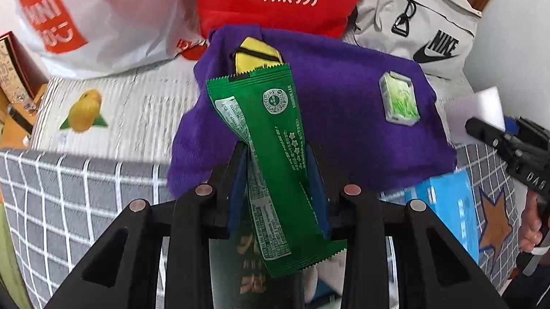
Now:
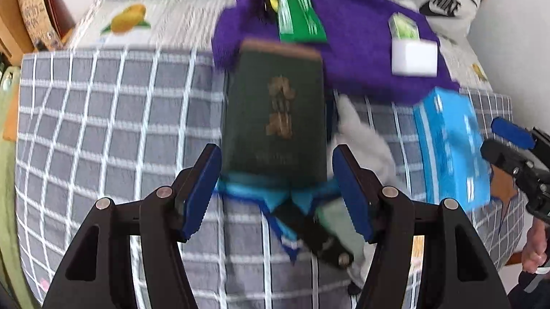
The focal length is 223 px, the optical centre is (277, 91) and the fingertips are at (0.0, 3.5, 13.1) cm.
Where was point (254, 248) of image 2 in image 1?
out of view
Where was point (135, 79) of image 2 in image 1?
[102, 201]
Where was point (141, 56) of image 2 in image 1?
[102, 174]
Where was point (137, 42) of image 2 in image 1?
[97, 149]
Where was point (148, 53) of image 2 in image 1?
[108, 169]
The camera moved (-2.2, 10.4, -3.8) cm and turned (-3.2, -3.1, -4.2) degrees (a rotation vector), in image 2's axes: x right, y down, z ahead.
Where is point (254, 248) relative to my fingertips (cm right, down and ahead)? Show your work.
Match in image 1: out of view, so can't triangulate
Depth ≈ 15.9 cm
Right of the camera ≈ -1.9 cm
Down from the camera ≈ 13.7 cm
Offset = (right, down, depth) − fingertips = (-1.9, 13.7, 15.9) − (0.0, 3.5, 13.1) = (-1.9, 10.2, 2.8) cm
Is that point where the fingertips would close? no
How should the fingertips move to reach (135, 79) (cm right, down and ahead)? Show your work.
Match in image 1: (102, 201)
Lens distortion: too large to triangulate
Depth ≈ 20.7 cm
Right of the camera ≈ -15.4 cm
Down from the camera ≈ -1.3 cm
Offset = (right, down, depth) − fingertips = (-15.4, -1.3, 20.7) − (0.0, 3.5, 13.1) = (-15.4, -4.8, 7.6) cm
Is that point where the fingertips would close? no
